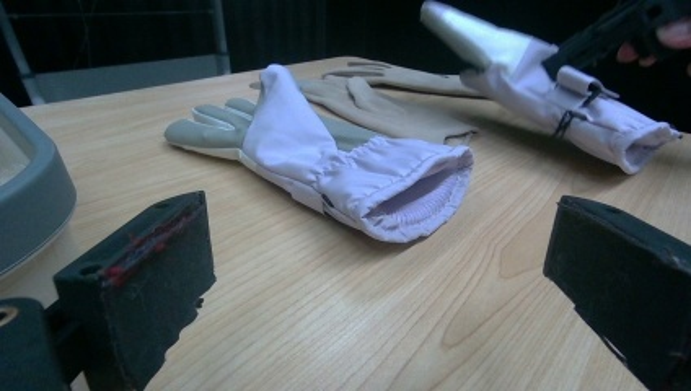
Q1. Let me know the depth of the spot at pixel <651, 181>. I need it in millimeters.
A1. 286 mm

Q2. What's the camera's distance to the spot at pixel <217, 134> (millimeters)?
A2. 279 mm

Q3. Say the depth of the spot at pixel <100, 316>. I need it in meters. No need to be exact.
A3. 0.05 m

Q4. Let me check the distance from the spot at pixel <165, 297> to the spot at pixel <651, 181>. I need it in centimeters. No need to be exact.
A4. 36 cm

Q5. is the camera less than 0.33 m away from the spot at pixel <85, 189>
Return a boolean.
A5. True

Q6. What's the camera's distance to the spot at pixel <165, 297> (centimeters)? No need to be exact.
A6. 7 cm

